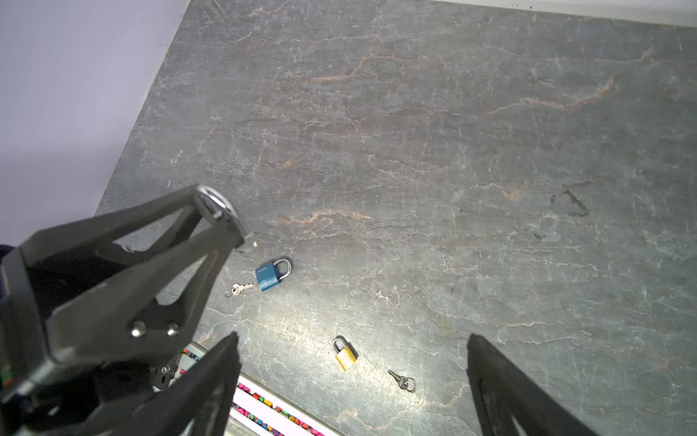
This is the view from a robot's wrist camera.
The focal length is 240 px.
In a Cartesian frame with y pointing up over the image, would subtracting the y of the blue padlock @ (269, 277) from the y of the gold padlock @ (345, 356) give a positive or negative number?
Negative
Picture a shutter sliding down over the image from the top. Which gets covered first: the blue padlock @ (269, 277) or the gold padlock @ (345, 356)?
The blue padlock
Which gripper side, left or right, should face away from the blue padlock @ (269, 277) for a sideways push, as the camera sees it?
Right
